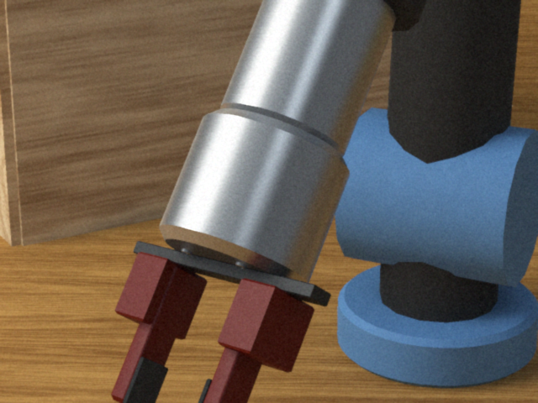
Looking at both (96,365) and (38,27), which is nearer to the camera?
(96,365)

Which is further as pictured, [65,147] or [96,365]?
[65,147]

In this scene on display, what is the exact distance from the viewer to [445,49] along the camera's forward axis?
89.4 cm

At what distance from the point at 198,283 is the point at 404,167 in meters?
0.289

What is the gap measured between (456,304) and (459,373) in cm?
4.5

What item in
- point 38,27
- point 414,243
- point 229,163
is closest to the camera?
point 229,163

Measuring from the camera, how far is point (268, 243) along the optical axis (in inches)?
24.05

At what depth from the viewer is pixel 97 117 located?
3.776 ft

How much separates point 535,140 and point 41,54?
392 millimetres

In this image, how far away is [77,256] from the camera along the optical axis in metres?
1.137

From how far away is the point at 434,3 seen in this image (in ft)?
2.916

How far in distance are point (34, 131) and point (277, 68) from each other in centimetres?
53.2

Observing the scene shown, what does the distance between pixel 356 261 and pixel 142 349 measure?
1.641ft

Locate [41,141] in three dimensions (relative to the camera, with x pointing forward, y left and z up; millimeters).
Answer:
(1134, 176, 47)

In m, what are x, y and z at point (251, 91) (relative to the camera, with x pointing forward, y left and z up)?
(0.631, 0.007, 0.048)

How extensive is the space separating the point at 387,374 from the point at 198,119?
1.102 feet

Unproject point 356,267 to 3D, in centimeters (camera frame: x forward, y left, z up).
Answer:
(111.7, -6.7, -5.0)

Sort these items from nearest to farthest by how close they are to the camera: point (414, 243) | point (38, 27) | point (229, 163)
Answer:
point (229, 163), point (414, 243), point (38, 27)

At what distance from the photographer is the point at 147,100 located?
1.168 metres

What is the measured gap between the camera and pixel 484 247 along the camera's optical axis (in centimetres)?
90.4

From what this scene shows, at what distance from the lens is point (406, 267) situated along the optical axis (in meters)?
0.946

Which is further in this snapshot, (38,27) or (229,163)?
(38,27)

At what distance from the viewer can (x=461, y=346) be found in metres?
0.926
